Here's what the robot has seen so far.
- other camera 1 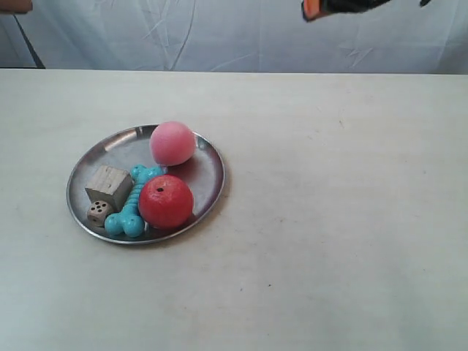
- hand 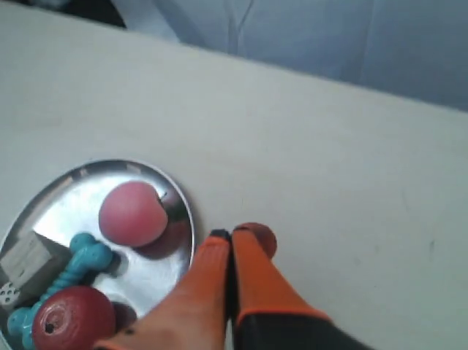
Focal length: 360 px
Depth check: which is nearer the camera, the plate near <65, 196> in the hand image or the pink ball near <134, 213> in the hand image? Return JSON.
{"answer": "pink ball"}
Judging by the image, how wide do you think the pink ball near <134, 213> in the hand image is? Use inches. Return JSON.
{"answer_in": 3.0}
